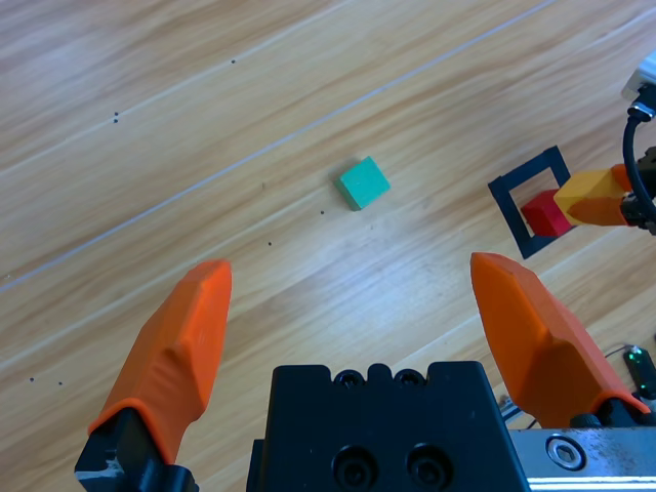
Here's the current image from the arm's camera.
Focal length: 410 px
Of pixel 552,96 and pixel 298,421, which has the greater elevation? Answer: Pixel 298,421 is higher.
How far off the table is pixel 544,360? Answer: It's 361 millimeters up.
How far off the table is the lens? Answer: The camera is at 445 millimeters.
